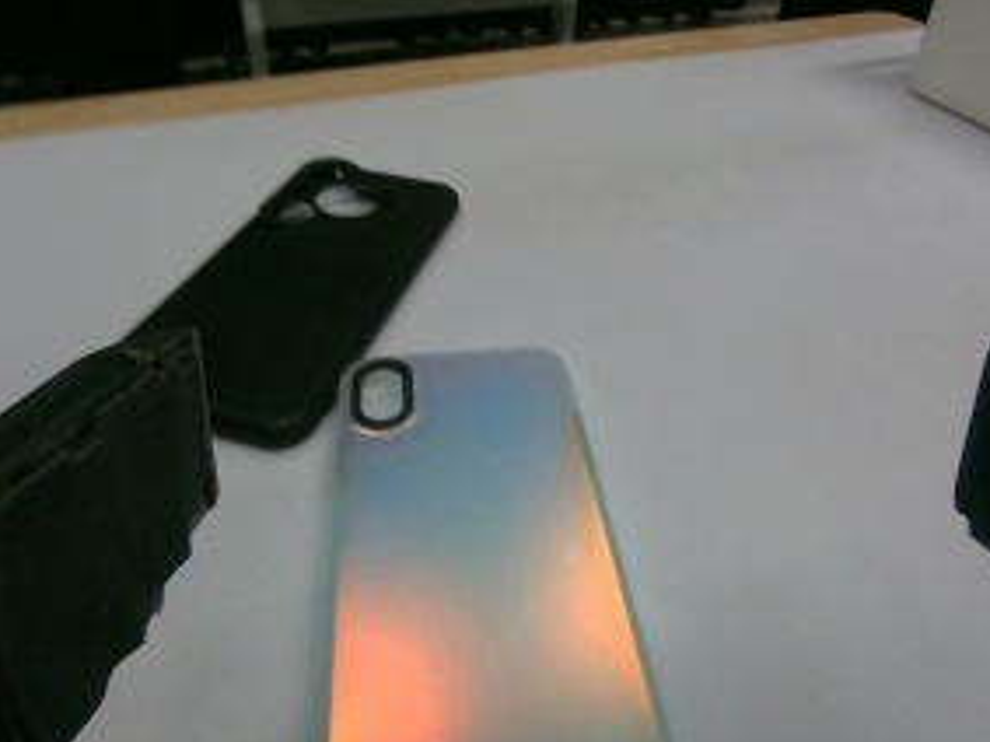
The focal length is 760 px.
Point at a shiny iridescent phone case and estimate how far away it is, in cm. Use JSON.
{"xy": [491, 663], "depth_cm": 18.2}
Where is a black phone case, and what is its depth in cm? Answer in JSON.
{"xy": [288, 299], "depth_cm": 27.3}
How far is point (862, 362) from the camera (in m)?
0.280
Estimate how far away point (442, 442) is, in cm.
23.7
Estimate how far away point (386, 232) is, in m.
0.311
